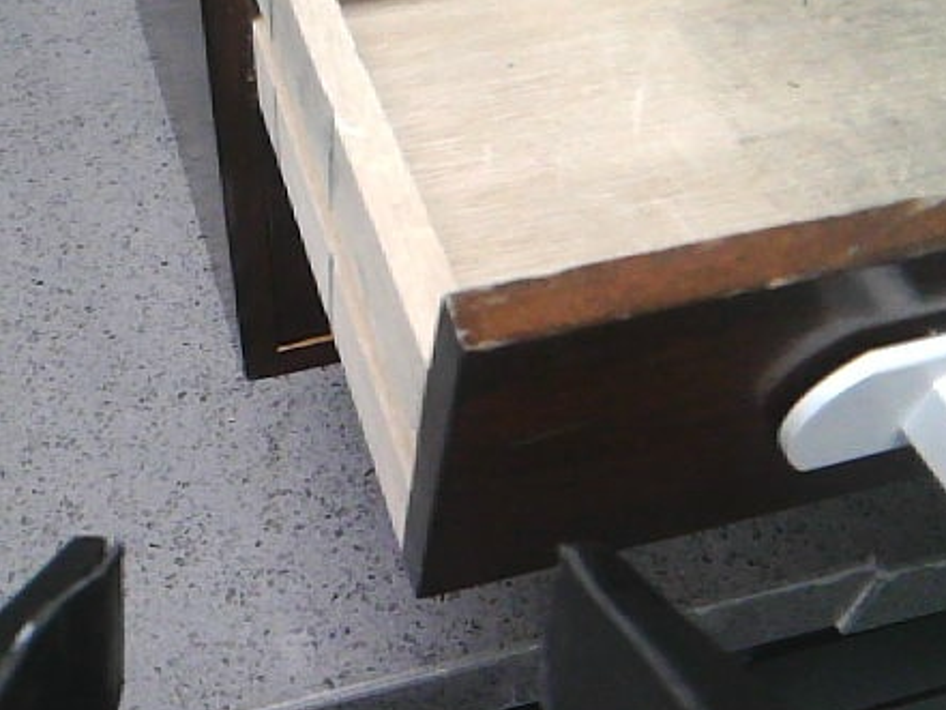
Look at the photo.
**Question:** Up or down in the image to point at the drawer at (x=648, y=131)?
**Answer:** Up.

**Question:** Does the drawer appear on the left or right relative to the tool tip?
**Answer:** Right.

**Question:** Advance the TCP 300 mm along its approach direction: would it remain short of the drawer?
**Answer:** No.

